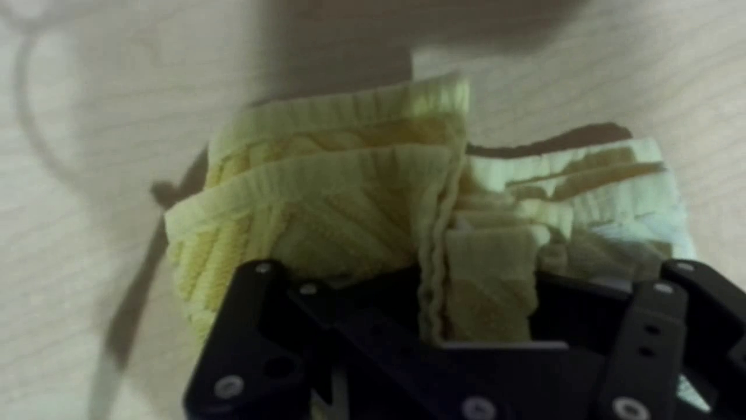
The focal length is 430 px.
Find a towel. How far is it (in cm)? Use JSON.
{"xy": [348, 193], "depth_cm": 13.3}
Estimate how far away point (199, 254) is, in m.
0.14
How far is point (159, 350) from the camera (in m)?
0.17
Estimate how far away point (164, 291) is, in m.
0.17
